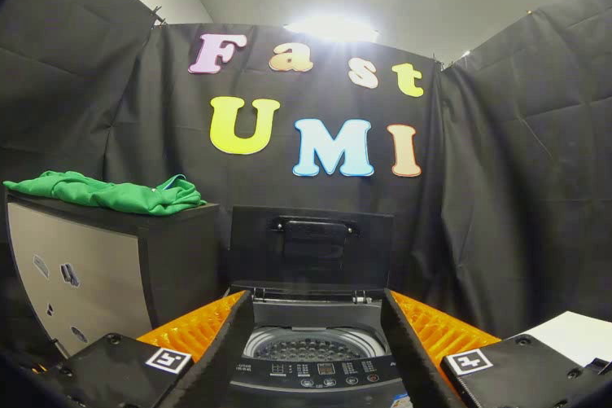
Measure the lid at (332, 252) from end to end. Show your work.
True size ~ 35.5 cm
Opposite edges: (230, 247), (389, 256)
Apparent size = sqrt((389 - 230)**2 + (256 - 247)**2) = 159 px
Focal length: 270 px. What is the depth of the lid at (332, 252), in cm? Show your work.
Distance from the camera = focal length * true size / apparent size = 270 * 35.5 / 159 = 60.3 cm
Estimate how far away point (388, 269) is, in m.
0.583
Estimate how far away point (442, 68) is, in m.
1.402
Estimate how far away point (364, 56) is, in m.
1.309
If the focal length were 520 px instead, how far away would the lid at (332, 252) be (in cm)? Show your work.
Distance from the camera = focal length * true size / apparent size = 520 * 35.5 / 159 = 116.1 cm
